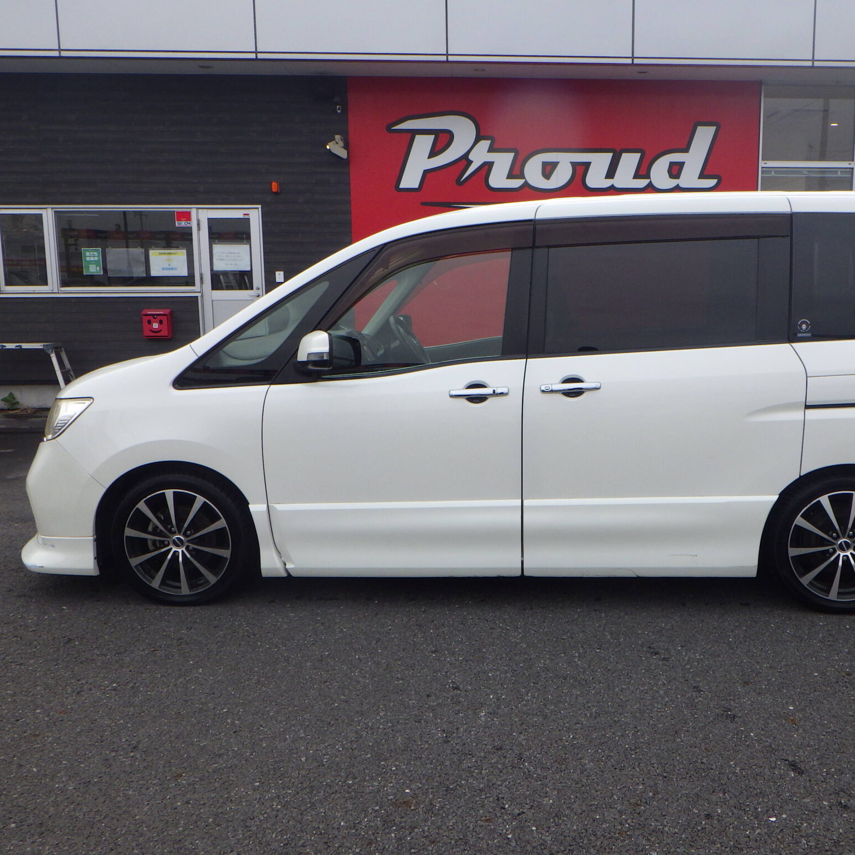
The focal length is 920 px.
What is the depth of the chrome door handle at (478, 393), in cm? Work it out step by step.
Endpoints: (448, 394), (508, 392)
Actual size ≈ 25.0 cm
Size in the image = sqrt((508 - 448)^2 + (394 - 392)^2) = 60 px
Depth = focal length * actual size / size in the image = 920 * 25.0 / 60 = 383.3 cm
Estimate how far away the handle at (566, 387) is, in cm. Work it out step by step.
Endpoints: (539, 390), (601, 387)
Actual size ≈ 25.4 cm
Size in the image = sqrt((601 - 539)^2 + (390 - 387)^2) = 62 px
Depth = focal length * actual size / size in the image = 920 * 25.4 / 62 = 376.9 cm
